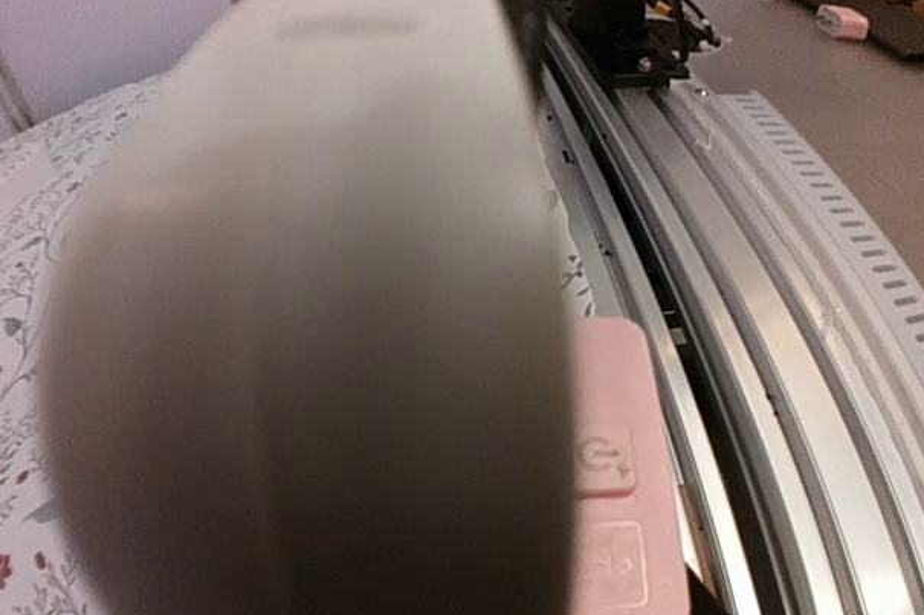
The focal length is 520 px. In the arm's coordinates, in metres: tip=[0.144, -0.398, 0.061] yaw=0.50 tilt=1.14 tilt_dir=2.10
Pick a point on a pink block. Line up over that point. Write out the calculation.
Pink block: pixel (630, 577)
Where the gripper would land: (500, 612)
Offset right in the picture ≈ 0.022 m
Offset up in the picture ≈ -0.008 m (measured parallel to the ground, though from here the point appears above the landing spot)
Picture right, in the arm's axes = (cos(yaw), sin(yaw)) = (cos(0.50), sin(0.50)) = (0.878, 0.479)
Picture up, in the arm's axes = (-sin(yaw), cos(yaw)) = (-0.479, 0.878)
Move = offset right × picture right + offset up × picture up = 0.022 × (0.878, 0.479) + (-0.008) × (-0.479, 0.878) = (0.023, 0.004) m
New position = tip + move = (0.144, -0.398) + (0.023, 0.004) = (0.167, -0.394) m
Distance to move = √(0.023² + 0.004²) = 0.023 m
Lined up already (within 0.02 m)? 0.023 ≥ 0.02, so no
